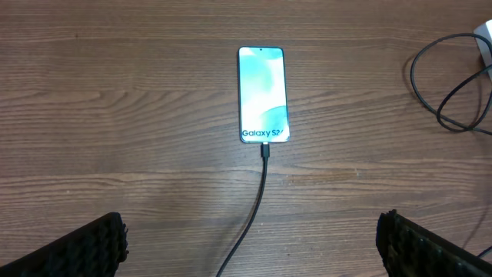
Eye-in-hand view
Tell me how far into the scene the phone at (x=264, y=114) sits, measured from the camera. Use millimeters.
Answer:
about 388 millimeters
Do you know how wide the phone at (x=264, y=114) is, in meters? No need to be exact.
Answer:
about 0.07 meters
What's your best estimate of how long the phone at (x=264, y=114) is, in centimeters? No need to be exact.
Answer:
about 16 centimeters
